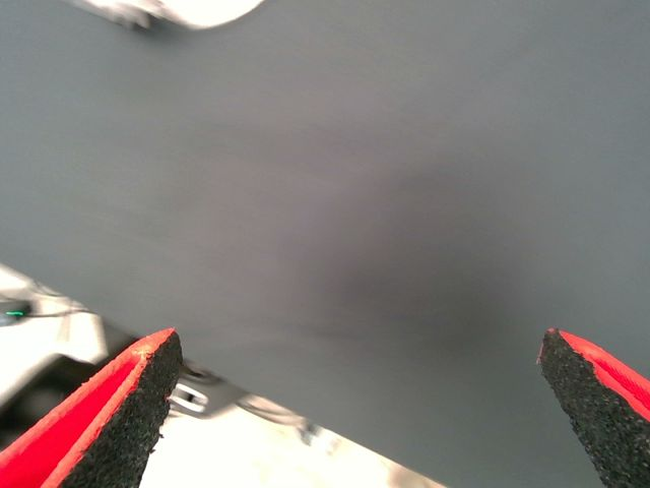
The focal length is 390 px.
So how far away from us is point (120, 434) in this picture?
It's roughly 70 mm from the lens.
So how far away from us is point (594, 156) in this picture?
It's roughly 207 mm from the lens.
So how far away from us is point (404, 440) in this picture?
It's roughly 271 mm from the lens.
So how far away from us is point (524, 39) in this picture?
It's roughly 193 mm from the lens.
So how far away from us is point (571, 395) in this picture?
It's roughly 86 mm from the lens.
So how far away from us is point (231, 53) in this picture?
It's roughly 205 mm from the lens.
